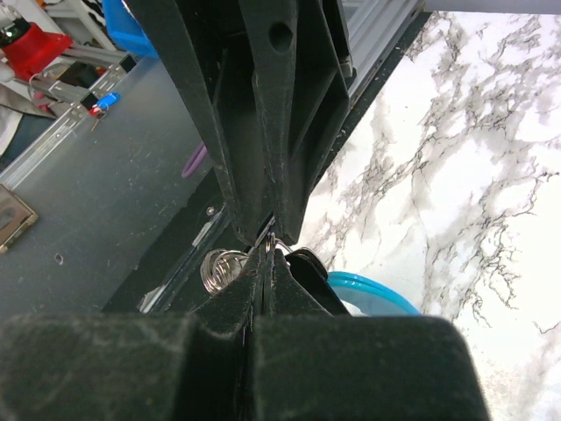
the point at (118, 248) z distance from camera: 46 centimetres.
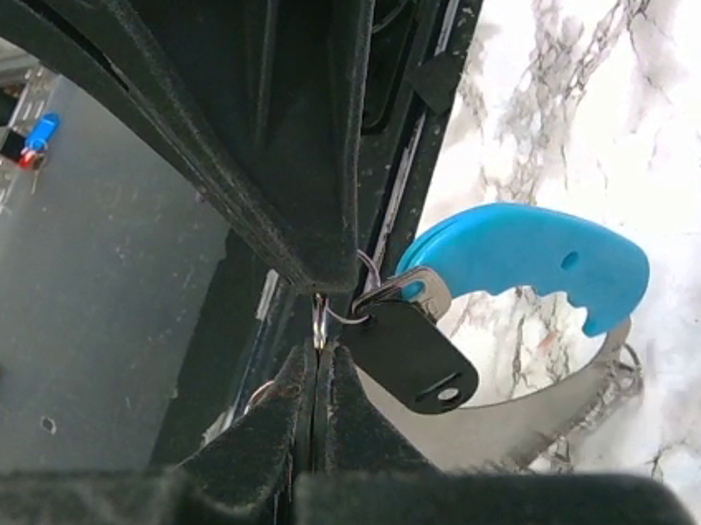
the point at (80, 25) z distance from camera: 12 centimetres.
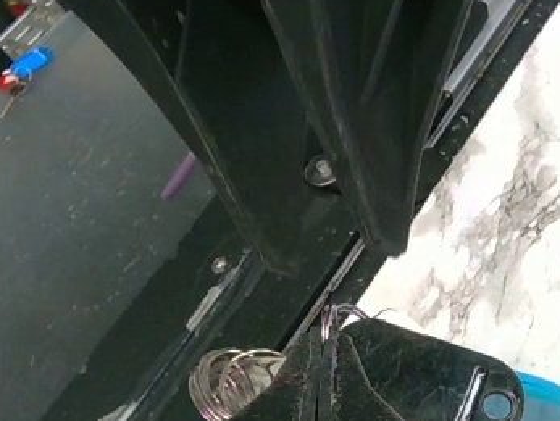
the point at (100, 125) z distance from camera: 62 centimetres.
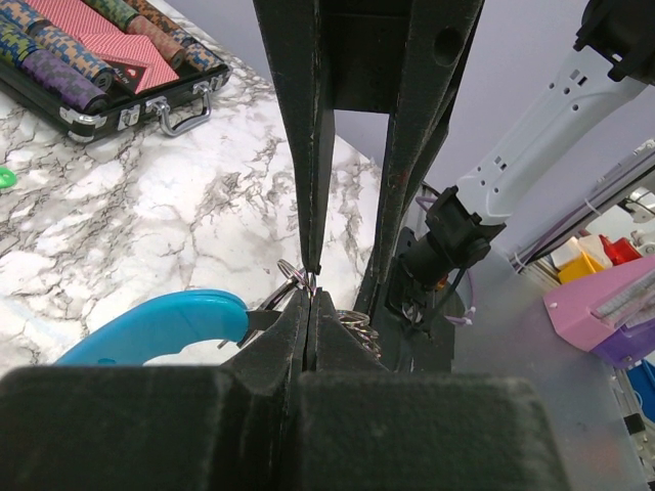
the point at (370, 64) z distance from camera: 15 centimetres.
